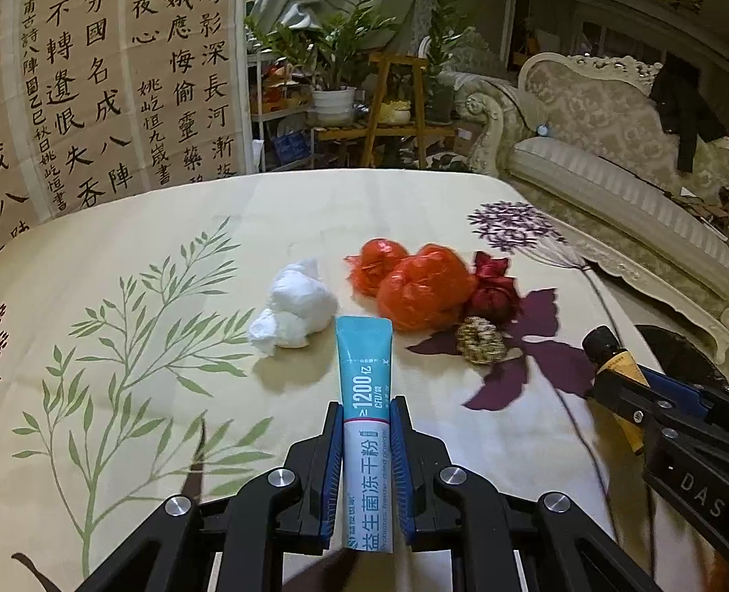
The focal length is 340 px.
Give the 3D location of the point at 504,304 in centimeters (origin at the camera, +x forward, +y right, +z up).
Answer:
(18.4, 8.0, -0.4)

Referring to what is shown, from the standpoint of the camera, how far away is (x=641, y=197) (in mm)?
1052

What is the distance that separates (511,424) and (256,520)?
0.449 feet

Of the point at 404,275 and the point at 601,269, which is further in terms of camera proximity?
the point at 601,269

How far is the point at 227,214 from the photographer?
0.307 meters

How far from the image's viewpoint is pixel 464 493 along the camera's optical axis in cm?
6.7

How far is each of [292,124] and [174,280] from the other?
1271mm

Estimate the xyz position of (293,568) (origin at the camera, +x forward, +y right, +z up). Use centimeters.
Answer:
(9.9, -2.8, -10.5)

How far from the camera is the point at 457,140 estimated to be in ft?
8.031

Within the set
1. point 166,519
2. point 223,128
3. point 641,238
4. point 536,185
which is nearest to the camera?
point 166,519

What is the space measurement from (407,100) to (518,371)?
1215 mm

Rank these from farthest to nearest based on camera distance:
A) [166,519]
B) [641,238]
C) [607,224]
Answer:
[607,224] → [641,238] → [166,519]

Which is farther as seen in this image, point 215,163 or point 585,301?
point 215,163

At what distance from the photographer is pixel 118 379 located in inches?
6.25

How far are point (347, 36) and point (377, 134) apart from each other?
38.9 cm

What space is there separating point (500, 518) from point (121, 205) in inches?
18.74

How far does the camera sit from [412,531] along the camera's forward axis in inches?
2.38

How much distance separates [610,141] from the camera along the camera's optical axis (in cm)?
142.6

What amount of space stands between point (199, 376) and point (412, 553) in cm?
13.9

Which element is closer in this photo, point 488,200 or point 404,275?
point 404,275

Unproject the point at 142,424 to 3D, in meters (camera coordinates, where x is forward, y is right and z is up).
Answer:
(0.140, -0.116, -0.064)

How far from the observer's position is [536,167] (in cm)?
129.1

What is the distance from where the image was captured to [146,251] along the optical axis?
261 millimetres
